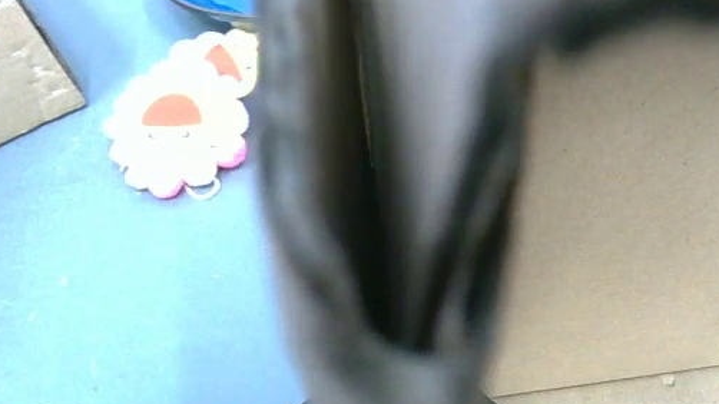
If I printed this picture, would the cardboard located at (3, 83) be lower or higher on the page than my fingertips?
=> Higher.
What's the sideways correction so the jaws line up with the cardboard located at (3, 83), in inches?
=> 7.7 in left.
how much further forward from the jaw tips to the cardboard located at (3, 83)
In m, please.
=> Around 0.156 m.
